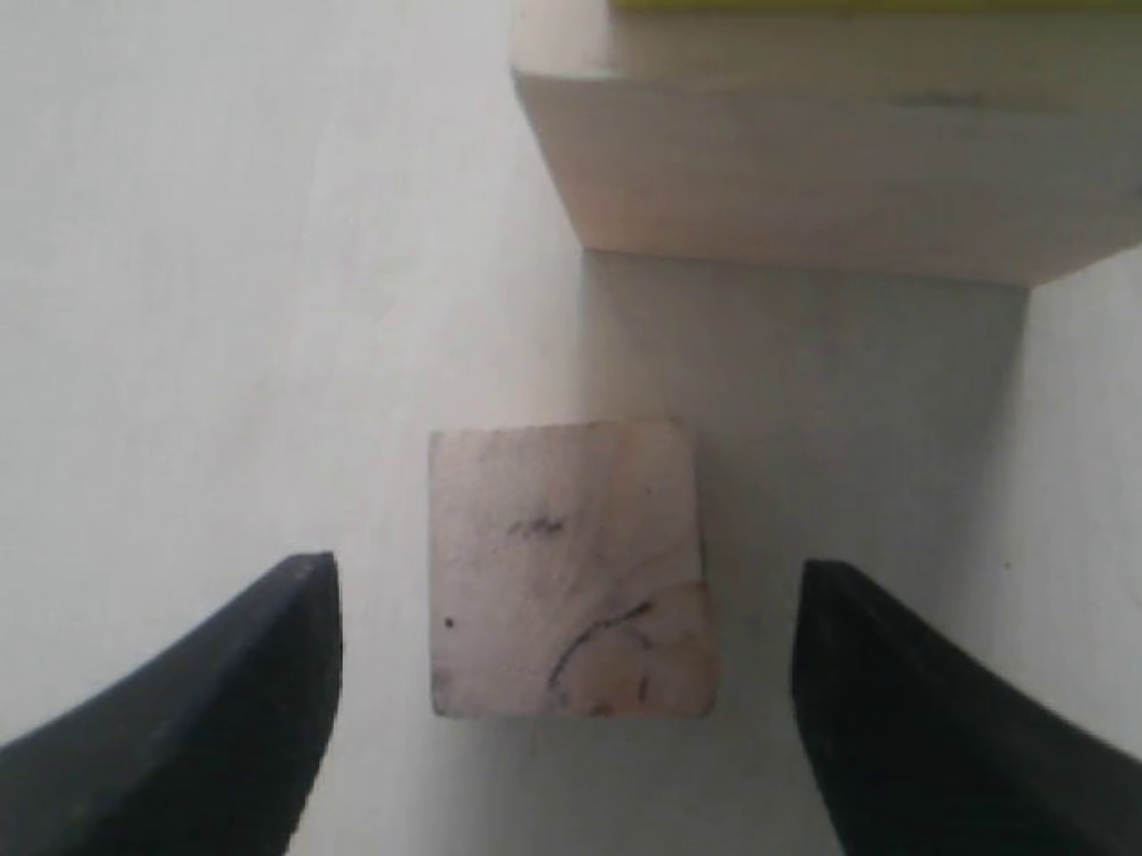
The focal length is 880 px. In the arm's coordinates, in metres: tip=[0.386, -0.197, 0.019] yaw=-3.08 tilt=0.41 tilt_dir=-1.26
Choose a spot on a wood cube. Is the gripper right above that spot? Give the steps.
Wood cube: pixel (568, 610)
Spot straight below the gripper: (580, 619)
Gap right in the image ≈ -0.001 m
Gap up in the image ≈ 0.001 m
Image right, in the arm's axes = (cos(yaw), sin(yaw)) = (cos(-3.08), sin(-3.08)) = (-0.998, -0.062)
Image up, in the arm's axes = (-sin(yaw), cos(yaw)) = (0.062, -0.998)
Move = gap right × image right + gap up × image up = -0.001 × (-0.998, -0.062) + 0.001 × (0.062, -0.998) = (0.001, -0.001) m
New position = tip + move = (0.386, -0.197) + (0.001, -0.001) = (0.387, -0.198) m
Length of the move = √(0.001² + (-0.001)²) = 0.001 m
Lined up (within 0.02 m)? 0.001 < 0.02, so yes
